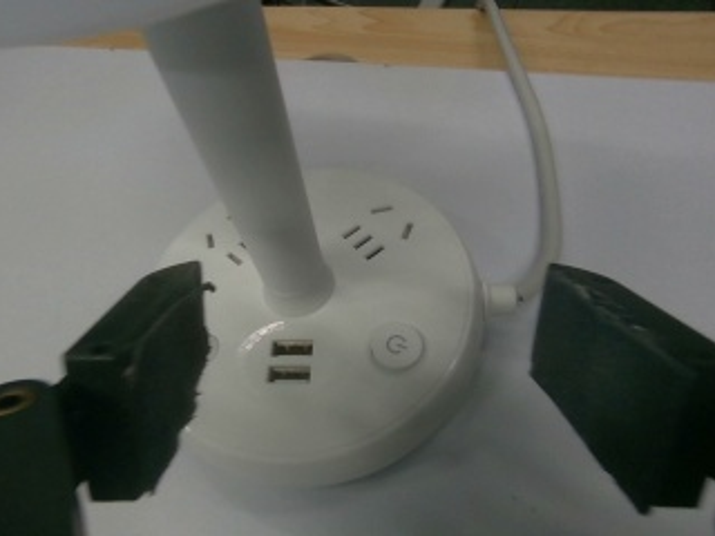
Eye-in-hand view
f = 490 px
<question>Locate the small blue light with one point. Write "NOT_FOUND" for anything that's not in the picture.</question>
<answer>NOT_FOUND</answer>
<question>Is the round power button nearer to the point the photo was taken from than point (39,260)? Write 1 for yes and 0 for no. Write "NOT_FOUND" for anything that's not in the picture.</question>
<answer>1.</answer>
